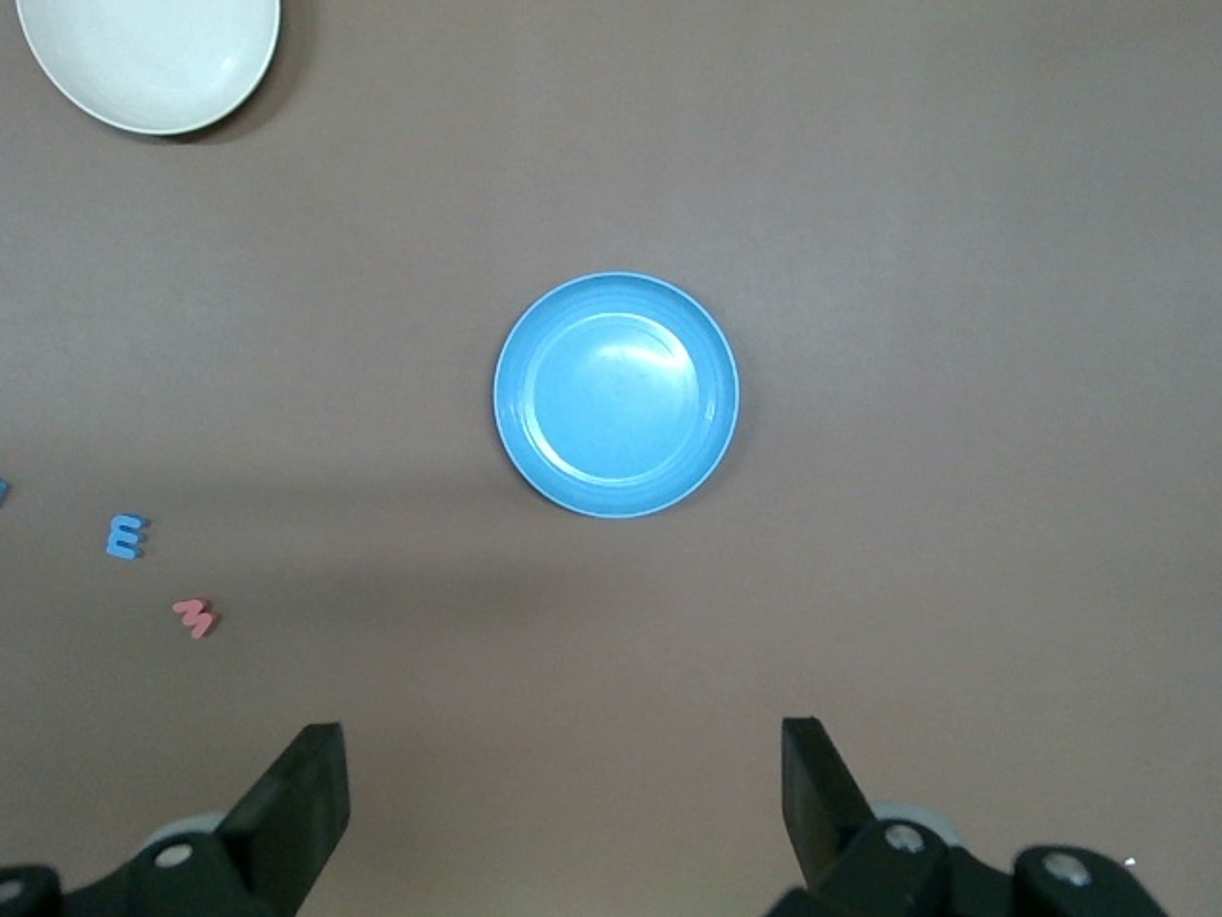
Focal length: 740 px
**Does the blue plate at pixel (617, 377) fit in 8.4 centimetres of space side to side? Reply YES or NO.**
NO

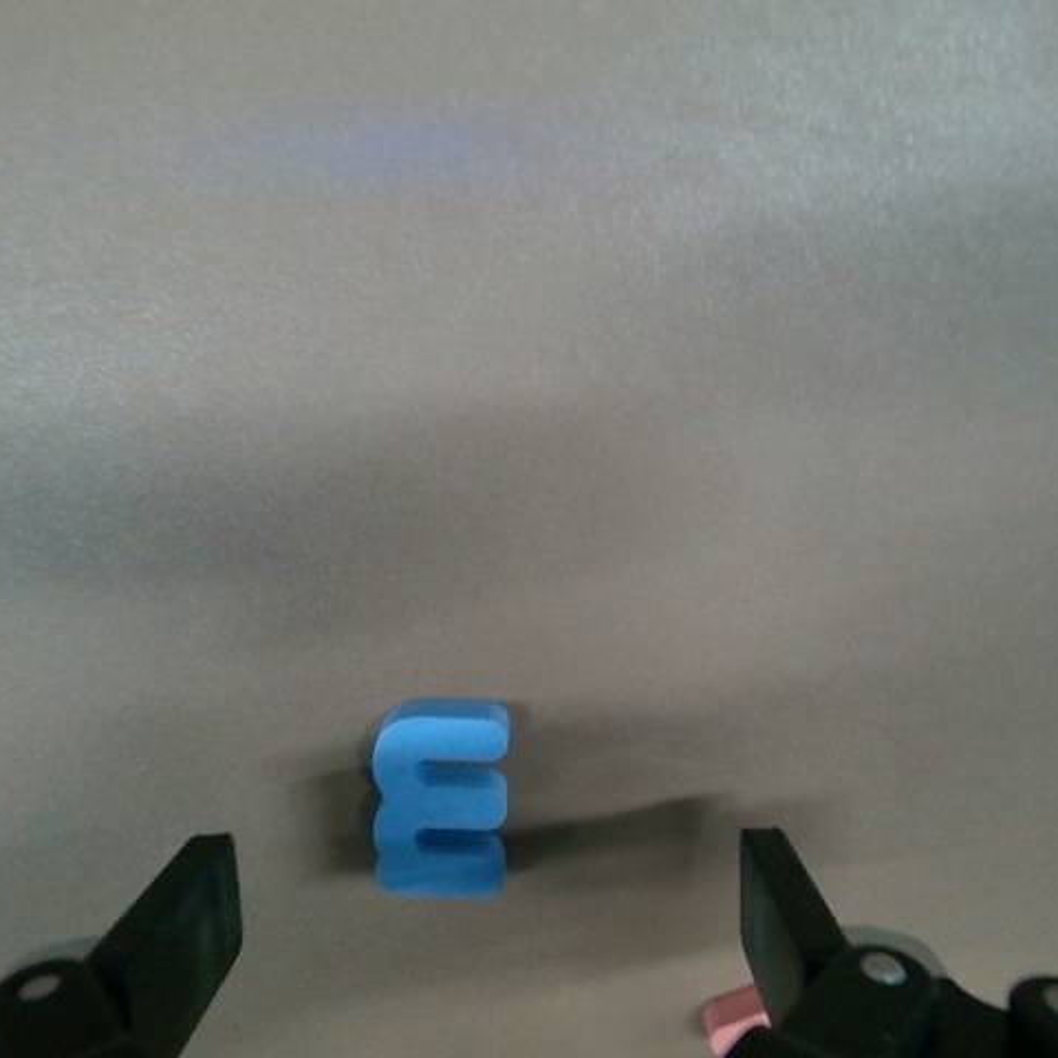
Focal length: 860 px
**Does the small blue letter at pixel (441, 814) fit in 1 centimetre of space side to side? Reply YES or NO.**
NO

